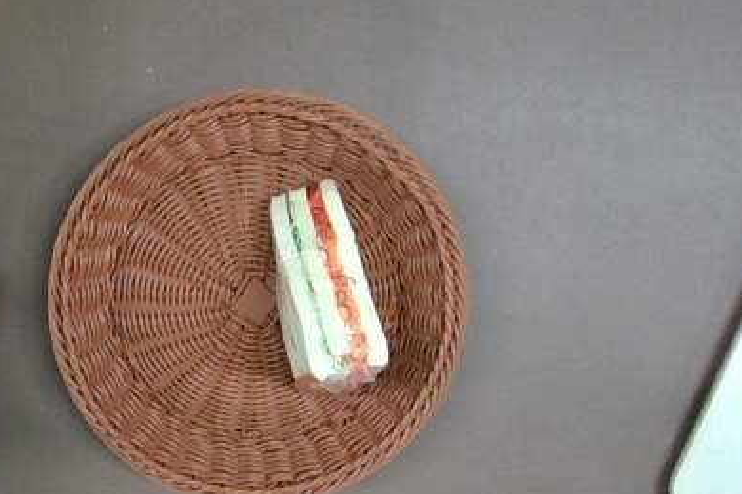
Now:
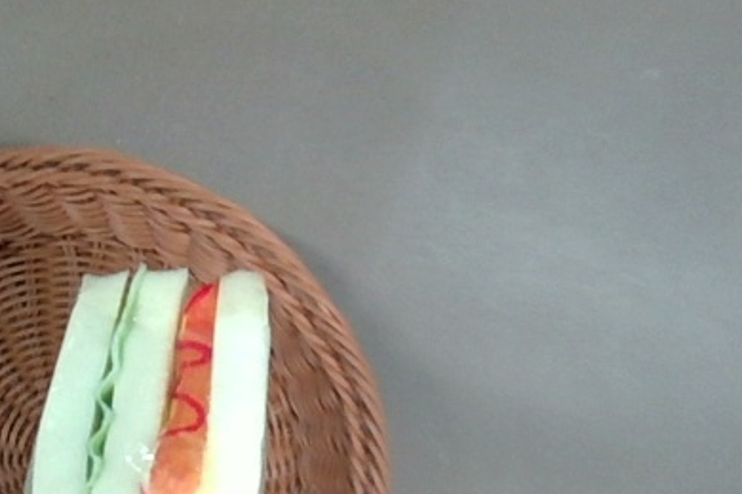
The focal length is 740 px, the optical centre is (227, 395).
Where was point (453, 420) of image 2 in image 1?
[494, 224]
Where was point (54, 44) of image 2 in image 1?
[192, 36]
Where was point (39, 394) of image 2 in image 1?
[226, 262]
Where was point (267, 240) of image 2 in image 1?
[360, 120]
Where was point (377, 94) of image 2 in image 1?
[402, 20]
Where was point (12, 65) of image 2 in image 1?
[167, 55]
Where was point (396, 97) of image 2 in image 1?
[415, 20]
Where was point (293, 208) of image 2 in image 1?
[363, 106]
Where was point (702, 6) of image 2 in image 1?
out of view
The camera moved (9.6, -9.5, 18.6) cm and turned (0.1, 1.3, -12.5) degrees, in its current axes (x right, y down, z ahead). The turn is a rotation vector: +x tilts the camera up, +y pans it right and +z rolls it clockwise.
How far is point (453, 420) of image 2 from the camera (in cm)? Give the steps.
Same point in image 1: (494, 224)
Lens distortion: small
Corrected for the turn = (494, 224) rotated by (-0.1, -1.3, 12.5) degrees = (505, 286)
Parallax in y = 286 − 420 = -134 px
Pixels from centre = 286 − 395 = -109 px
Depth = (focal length × move down − pixels from centre × move ahead) ÷ parallax = (740 × (-9.5) − (-109) × 18.6) ÷ (-134) = (-7030 − (-2027.4)) ÷ (-134) = -5002.6 ÷ (-134) = 37.3 cm
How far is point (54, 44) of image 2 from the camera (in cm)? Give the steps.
Same point in image 1: (192, 36)
Lens distortion: small
Corrected for the turn = (192, 36) rotated by (-0.1, -1.3, 12.5) degrees = (254, 37)
Parallax in x = 254 − 54 = 200 px
Pixels from centre = 254 − 227 = 27 px
Depth = (focal length × move right − pixels from centre × move ahead) ÷ parallax = (740 × 9.6 − 27 × 18.6) ÷ 200 = (7104 − 502.2) ÷ 200 = 6601.8 ÷ 200 = 33.0 cm
